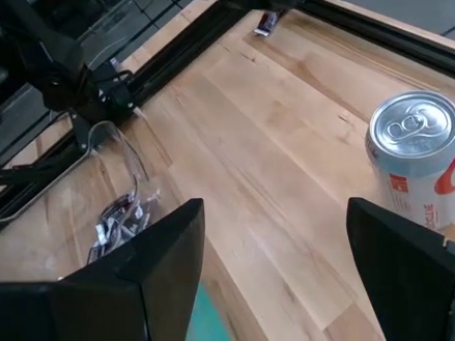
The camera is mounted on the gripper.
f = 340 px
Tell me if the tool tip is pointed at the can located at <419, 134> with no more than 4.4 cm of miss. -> no
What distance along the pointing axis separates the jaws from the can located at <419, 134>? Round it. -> 11 cm
